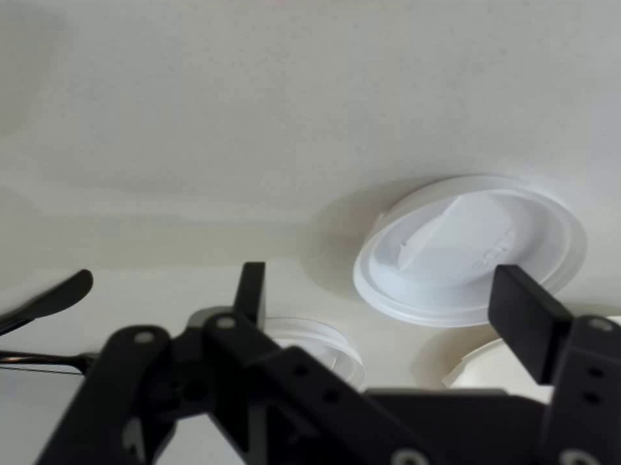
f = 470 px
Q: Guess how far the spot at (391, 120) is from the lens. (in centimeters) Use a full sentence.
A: In this image, the depth of the spot at (391, 120) is roughly 16.8 cm.
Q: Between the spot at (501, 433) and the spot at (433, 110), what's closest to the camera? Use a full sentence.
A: Comparing the spot at (501, 433) with the spot at (433, 110), the nearer to the camera is the spot at (501, 433).
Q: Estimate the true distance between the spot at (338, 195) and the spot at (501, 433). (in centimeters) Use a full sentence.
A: The real-world distance between the spot at (338, 195) and the spot at (501, 433) is approximately 12.4 cm.
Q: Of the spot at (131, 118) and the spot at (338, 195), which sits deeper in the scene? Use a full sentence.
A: Checking the spot at (131, 118) against the spot at (338, 195), the farther from the camera turns out to be the spot at (338, 195).
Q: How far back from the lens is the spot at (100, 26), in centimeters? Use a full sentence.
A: The estimated depth of the spot at (100, 26) from the camera is 14.4 cm.
